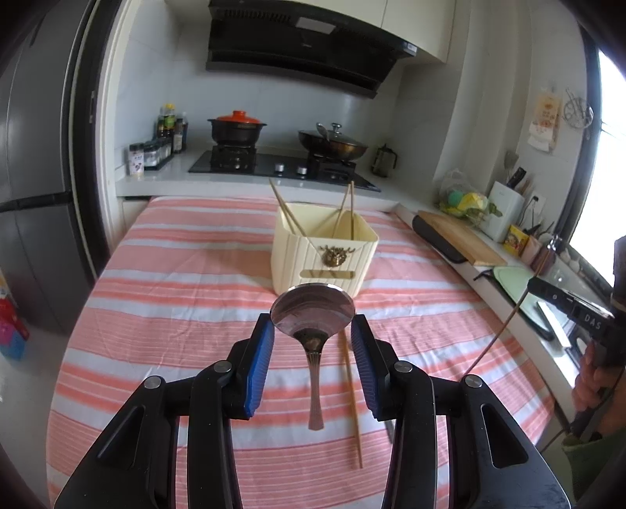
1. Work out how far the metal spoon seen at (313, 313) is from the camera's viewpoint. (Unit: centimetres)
11.5
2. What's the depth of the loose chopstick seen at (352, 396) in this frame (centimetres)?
27.6
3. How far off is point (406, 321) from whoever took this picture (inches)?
16.5
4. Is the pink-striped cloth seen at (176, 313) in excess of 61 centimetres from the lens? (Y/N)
N
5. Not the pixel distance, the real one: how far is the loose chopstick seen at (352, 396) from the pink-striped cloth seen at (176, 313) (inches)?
11.1
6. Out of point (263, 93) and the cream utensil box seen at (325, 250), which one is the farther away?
point (263, 93)
